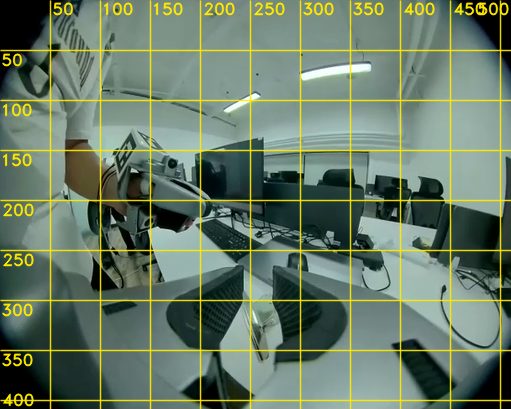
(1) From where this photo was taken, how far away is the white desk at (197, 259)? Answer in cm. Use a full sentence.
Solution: From the look of it, the white desk at (197, 259) is 43.0 cm from the camera.
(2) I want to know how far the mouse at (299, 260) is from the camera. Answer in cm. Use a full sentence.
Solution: Seen from the camera, the mouse at (299, 260) lies at a depth of 33.9 cm.
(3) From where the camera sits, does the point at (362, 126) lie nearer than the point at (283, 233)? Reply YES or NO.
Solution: NO
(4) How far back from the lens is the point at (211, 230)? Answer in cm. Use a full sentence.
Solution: The camera is separated from the point at (211, 230) by 64.2 cm.
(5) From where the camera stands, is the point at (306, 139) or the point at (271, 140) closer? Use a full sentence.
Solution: Between the point at (306, 139) and the point at (271, 140), the one closer to the camera is the point at (306, 139).
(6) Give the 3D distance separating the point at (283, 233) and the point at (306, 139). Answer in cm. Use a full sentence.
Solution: In the real scene, the point at (283, 233) and the point at (306, 139) are separated by 307.6 cm, point to point.
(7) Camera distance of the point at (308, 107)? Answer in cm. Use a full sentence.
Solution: The depth of the point at (308, 107) is 273.4 cm.
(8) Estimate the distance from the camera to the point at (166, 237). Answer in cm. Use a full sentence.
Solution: In camera coordinates, the point at (166, 237) has a depth of 57.5 cm.
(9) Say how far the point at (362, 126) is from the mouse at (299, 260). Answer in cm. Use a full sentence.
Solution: The mouse at (299, 260) lies at a distance from the point at (362, 126) of about 347.1 cm.
